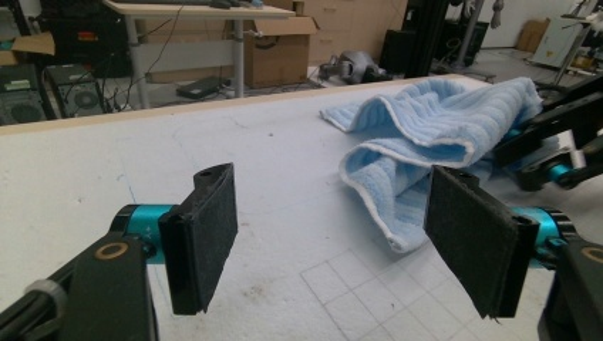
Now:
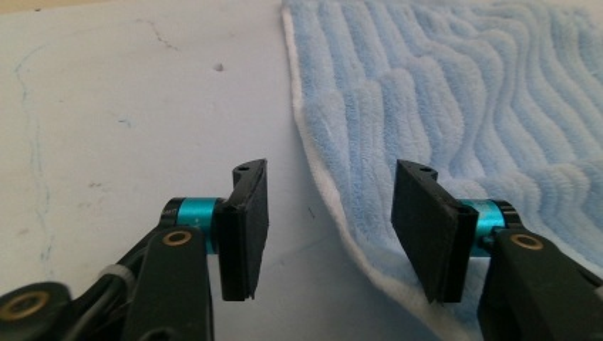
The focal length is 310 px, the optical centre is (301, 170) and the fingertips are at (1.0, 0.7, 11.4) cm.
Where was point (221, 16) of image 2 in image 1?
[266, 114]
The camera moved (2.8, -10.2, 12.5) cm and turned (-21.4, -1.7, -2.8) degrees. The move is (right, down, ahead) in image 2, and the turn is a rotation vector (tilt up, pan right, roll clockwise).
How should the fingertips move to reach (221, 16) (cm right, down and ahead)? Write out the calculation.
In image 1: (266, 114)
Lens distortion: small
Corrected for the turn = (266, 114) rotated by (21.4, 1.7, 2.8) degrees = (277, -22)
Shift in x = 277 − 221 = 56 px
Pixels from centre = 277 − 301 = -24 px
Depth = (focal length × move right − pixels from centre × move ahead) / shift = (310 × 2.8 − (-24) × 12.5) / 56 = (868 − (-300)) / 56 = 1168 / 56 = 20.9 cm
Right of the camera ≈ -5.5 cm
Down from the camera ≈ -10.5 cm
Offset = (right, down, depth) − fingertips = (-5.5, -10.5, 20.9) − (1.0, 0.7, 11.4) = (-6.5, -11.2, 9.5) cm
Is that point where the fingertips would close? no
